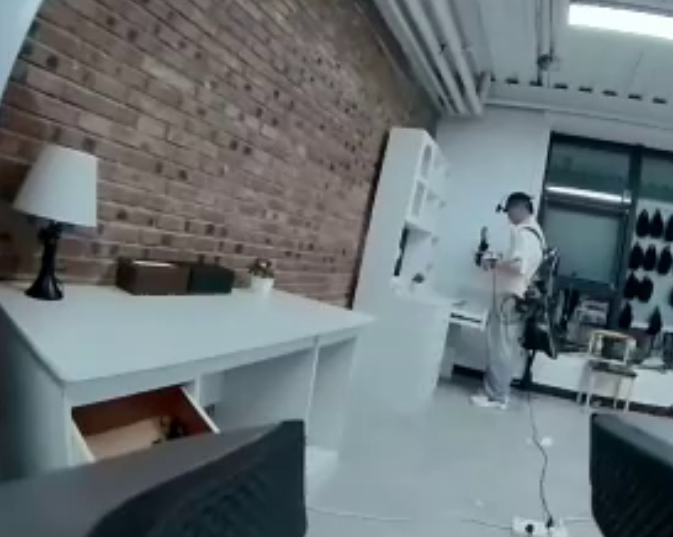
(1) closer one? pixel (348, 25) / the drawer seen at (139, 422)
Solution: drawer seen at (139, 422)
(2) Depth to pixel (637, 383), please. Measure in m. Round it.
Solution: 2.5
(3) If I'm looking through this camera, how far away is pixel (329, 119) in m? Round it.
Solution: 2.0
(4) How far is pixel (329, 119) from pixel (334, 454) in m? Round it.
Solution: 1.7
